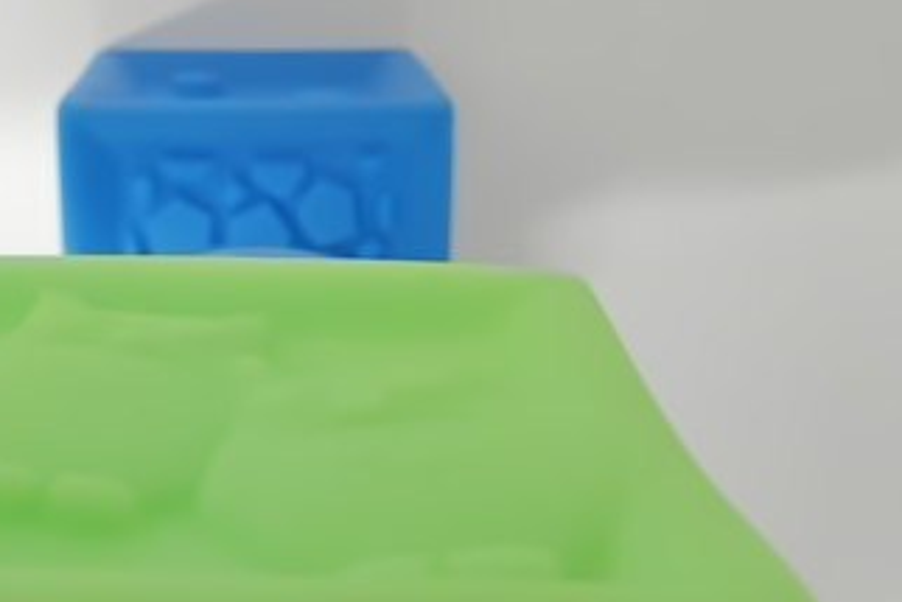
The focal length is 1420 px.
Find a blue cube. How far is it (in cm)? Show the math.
Location: (259, 152)
Opposite edges: (59, 150), (452, 155)
Size in pixels = √((452 - 59)² + (155 - 150)²) = 393 px
True size ≈ 5.4 cm
Depth = focal length × true size / size in pixels = 1420 × 5.4 / 393 = 19.5 cm
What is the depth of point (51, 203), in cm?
24.8
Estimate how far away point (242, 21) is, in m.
0.238
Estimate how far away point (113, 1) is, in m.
0.237
